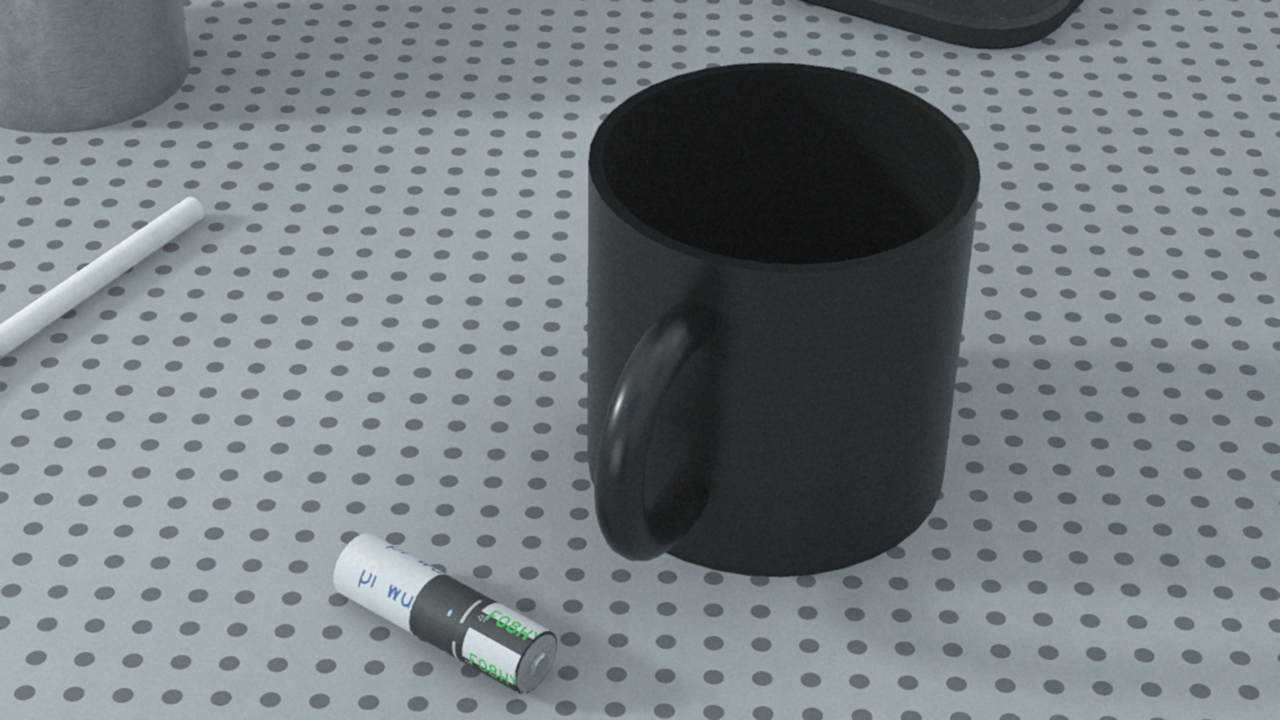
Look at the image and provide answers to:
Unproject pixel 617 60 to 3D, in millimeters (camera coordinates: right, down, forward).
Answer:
(-7, -88, 686)

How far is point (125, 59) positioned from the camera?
645 mm

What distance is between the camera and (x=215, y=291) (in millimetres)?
590

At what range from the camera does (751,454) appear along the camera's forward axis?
0.488m

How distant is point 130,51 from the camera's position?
0.645 meters

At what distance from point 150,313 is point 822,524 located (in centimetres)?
18.7

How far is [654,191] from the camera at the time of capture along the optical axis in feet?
1.737

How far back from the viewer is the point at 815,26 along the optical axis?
705 millimetres

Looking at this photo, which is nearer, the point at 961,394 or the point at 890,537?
the point at 890,537

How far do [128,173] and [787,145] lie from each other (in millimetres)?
200

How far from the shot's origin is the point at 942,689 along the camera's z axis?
18.96 inches

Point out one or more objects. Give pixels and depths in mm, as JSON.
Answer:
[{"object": "battery", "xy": [446, 613], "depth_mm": 479}]

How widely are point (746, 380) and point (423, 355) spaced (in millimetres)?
120

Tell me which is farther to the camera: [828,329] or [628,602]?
[628,602]

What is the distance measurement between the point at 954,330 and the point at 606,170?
8.2 centimetres

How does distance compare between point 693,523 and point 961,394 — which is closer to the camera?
point 693,523

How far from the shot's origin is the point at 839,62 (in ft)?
2.256

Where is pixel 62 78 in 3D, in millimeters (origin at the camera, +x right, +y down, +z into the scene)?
(-159, -77, 639)
